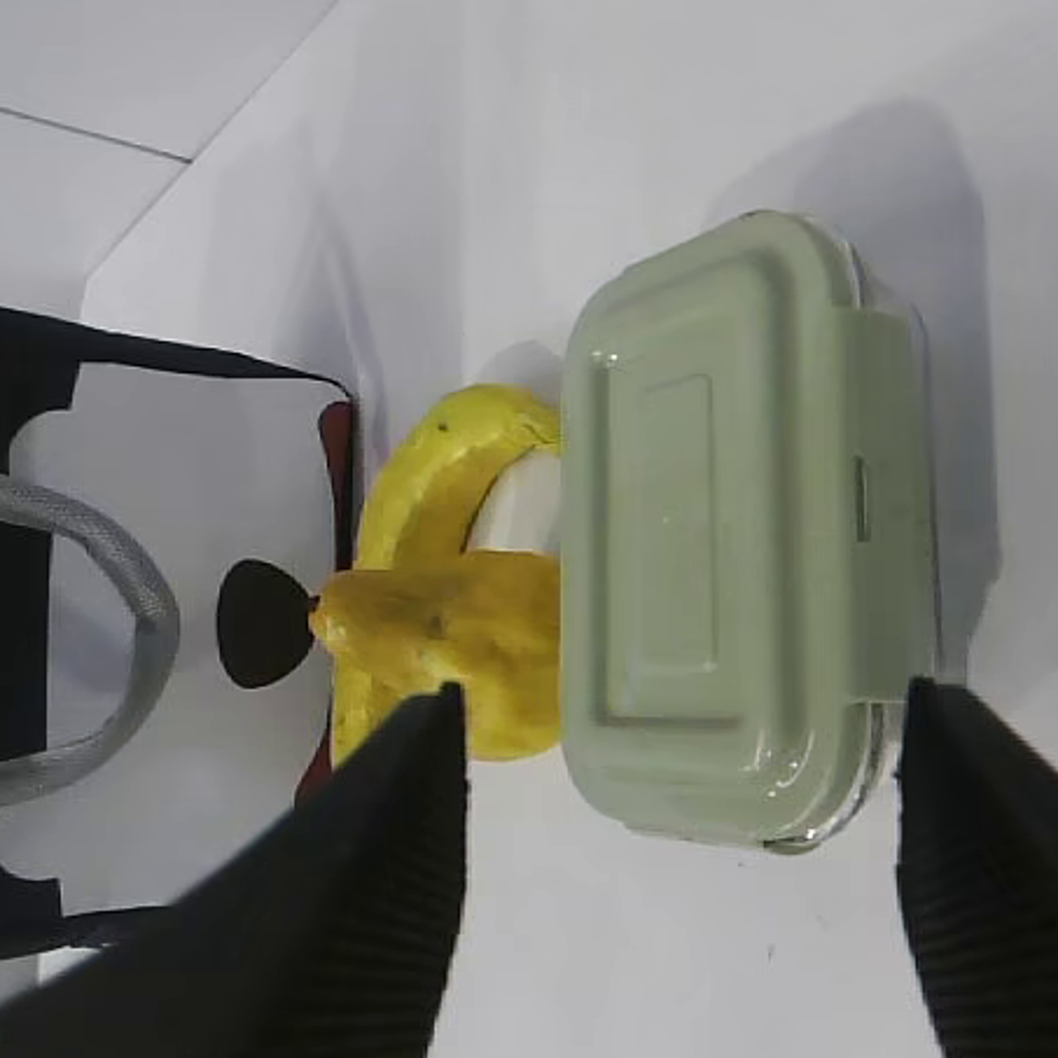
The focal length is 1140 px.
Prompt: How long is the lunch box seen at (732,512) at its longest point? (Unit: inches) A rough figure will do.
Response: 6in

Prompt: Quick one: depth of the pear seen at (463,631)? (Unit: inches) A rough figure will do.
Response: 13in

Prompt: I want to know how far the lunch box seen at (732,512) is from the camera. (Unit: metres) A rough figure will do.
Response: 0.25m

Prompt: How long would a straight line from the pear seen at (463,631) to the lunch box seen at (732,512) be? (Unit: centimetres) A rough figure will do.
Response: 12cm

